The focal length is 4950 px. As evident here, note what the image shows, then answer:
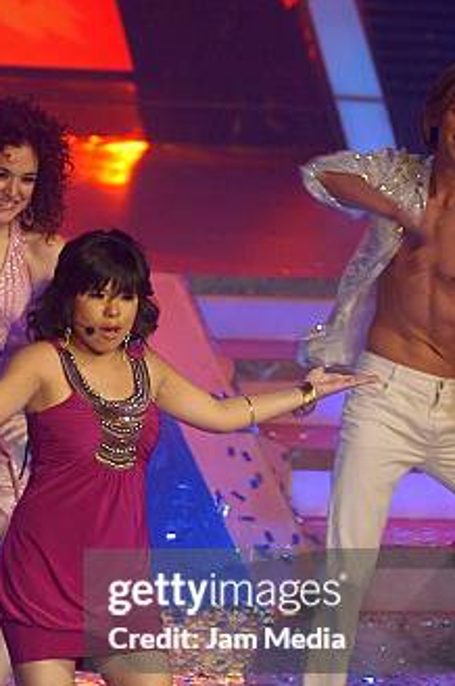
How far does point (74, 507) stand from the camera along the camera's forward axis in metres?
9.90

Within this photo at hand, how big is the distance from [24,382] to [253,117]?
18824 millimetres

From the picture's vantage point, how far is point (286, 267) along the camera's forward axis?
19.8 m

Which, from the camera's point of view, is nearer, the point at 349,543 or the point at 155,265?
the point at 349,543

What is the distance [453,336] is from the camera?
42.1ft

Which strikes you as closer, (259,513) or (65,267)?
(65,267)

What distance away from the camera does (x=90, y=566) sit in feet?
32.4

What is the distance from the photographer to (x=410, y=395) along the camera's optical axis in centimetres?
1262

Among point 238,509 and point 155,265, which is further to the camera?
point 155,265

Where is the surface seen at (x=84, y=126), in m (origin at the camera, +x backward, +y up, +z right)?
(-27.40, 1.20, -0.79)

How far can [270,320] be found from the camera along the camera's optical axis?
18833mm

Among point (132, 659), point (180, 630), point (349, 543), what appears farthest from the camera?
point (180, 630)

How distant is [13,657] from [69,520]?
30 centimetres

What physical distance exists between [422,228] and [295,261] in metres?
7.45

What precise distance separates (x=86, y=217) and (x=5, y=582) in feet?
38.7

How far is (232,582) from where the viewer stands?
1599 centimetres

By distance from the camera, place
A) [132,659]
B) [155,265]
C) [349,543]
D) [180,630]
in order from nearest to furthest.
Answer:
[132,659]
[349,543]
[180,630]
[155,265]

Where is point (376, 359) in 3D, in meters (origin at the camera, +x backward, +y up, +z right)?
(-12.77, -0.04, 0.38)

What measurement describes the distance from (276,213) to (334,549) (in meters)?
10.9

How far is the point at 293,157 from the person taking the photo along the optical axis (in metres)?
27.9

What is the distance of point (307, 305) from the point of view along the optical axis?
19.0 metres

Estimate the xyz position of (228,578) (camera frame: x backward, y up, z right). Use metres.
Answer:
(-15.99, -0.76, 0.00)

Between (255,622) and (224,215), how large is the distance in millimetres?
7603
